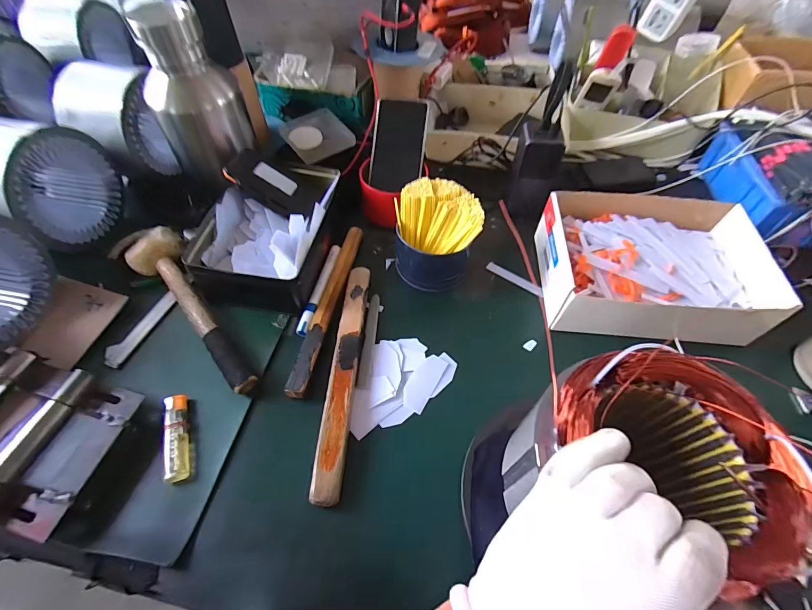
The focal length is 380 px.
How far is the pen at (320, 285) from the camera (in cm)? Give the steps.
Edge pixels: (337, 245), (298, 335)
Actual size across the line of sight ≈ 12.7 cm
Size in pixels = √((337 − 298)² + (335 − 245)²) = 98 px
Depth = focal length × actual size ÷ size in pixels = 380 × 12.7 ÷ 98 = 49.2 cm
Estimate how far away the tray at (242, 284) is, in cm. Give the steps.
Edge pixels: (188, 243), (331, 243)
Actual size across the line of sight ≈ 18.9 cm
Size in pixels = 331 − 188 = 143 px
Depth = focal length × actual size ÷ size in pixels = 380 × 18.9 ÷ 143 = 50.2 cm
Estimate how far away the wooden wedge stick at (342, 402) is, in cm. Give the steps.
Edge pixels: (359, 267), (323, 506)
Actual size across the line of sight ≈ 26.7 cm
Size in pixels = √((359 − 323)² + (506 − 267)²) = 242 px
Depth = focal length × actual size ÷ size in pixels = 380 × 26.7 ÷ 242 = 41.9 cm
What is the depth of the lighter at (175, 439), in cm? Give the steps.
Edge pixels: (175, 395), (178, 483)
Actual size across the line of sight ≈ 8.8 cm
Size in pixels = √((178 − 175)² + (483 − 395)²) = 88 px
Depth = focal length × actual size ÷ size in pixels = 380 × 8.8 ÷ 88 = 38.0 cm
